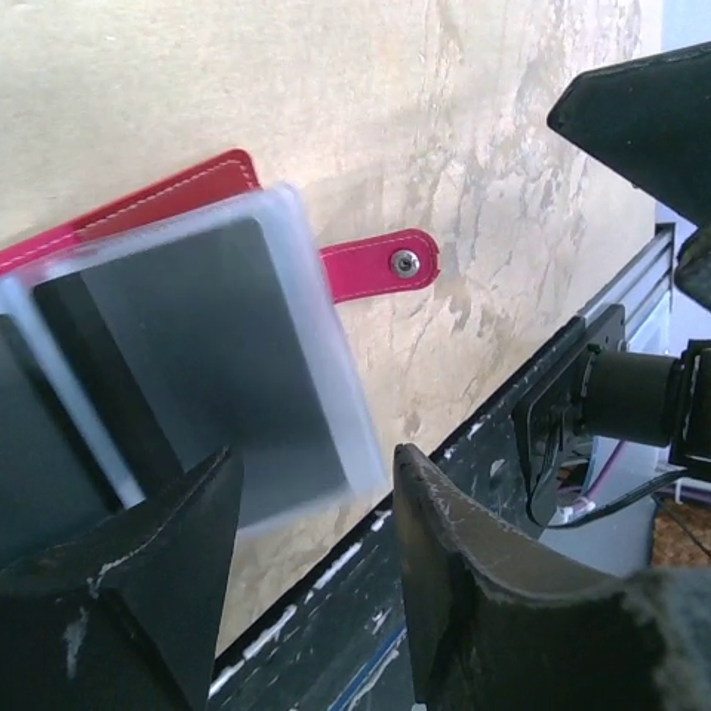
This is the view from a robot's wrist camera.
Question: How far should I advance the hand so its fingertips are level with the red card holder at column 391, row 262? Answer in a sentence.
Answer: In the pointing direction, the distance still to close between the jaws and the red card holder is 7.5 cm.

Question: How much lateral travel brings the tool tip in line with the red card holder? Answer in a sentence.
Answer: Measured sideways from the fingers, the position of the red card holder is 2.4 cm right.

